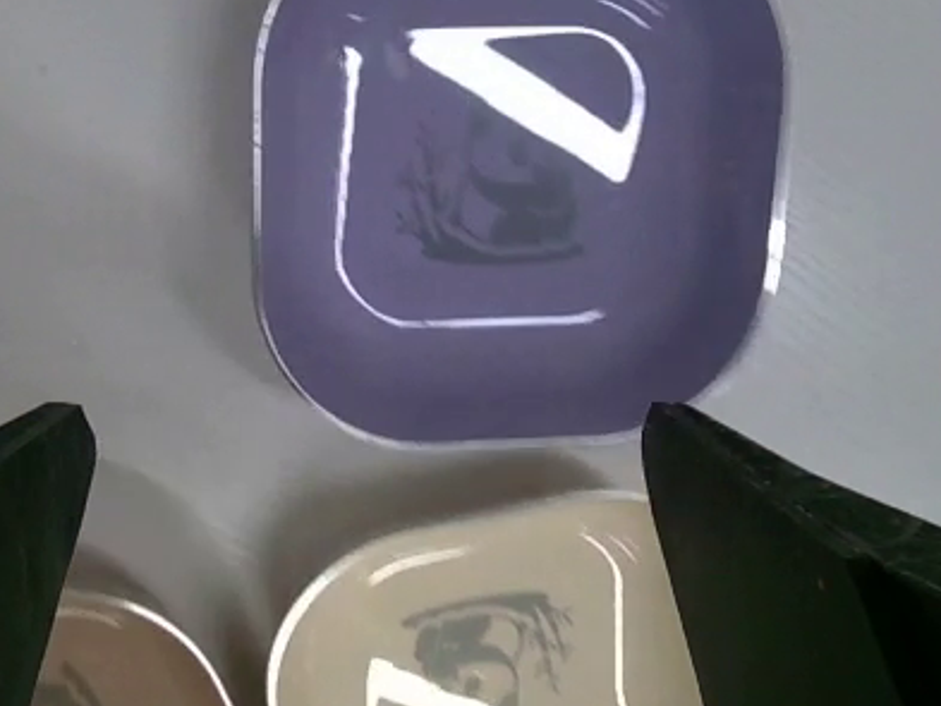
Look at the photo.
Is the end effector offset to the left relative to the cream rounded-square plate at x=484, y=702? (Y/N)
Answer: Y
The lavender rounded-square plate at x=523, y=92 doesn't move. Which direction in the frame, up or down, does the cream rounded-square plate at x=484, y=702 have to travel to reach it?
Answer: Up
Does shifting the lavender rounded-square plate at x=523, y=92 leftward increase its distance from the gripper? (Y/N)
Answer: N
